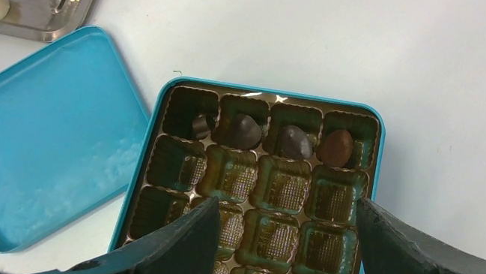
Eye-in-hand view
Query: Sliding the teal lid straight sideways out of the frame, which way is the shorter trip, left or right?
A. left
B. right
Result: A. left
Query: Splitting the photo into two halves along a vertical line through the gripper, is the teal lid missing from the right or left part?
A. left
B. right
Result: B. right
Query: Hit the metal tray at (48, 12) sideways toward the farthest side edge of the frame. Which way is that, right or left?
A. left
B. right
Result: B. right
